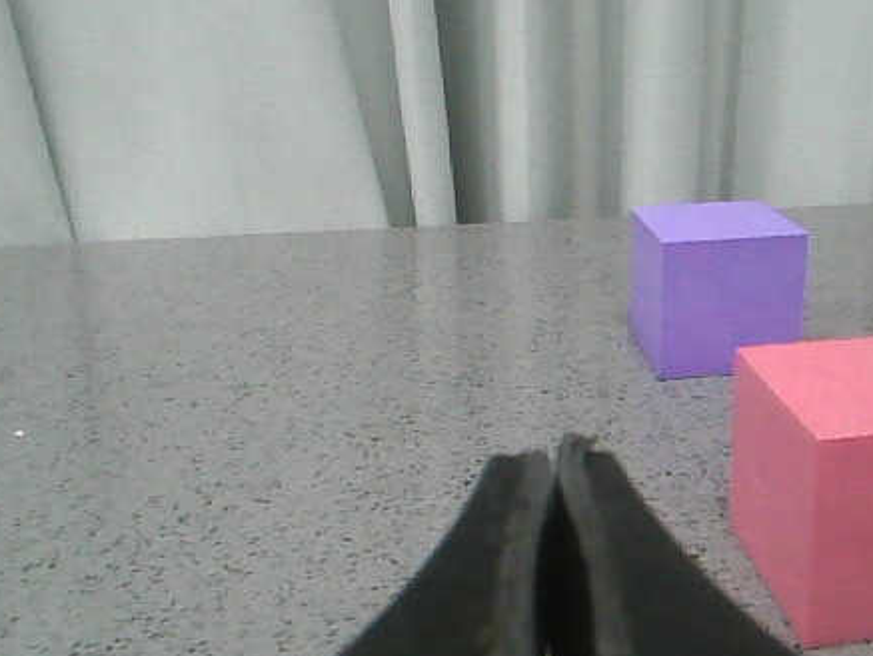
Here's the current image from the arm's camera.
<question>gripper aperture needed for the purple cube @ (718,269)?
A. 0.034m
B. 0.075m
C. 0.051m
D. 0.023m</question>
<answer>B</answer>
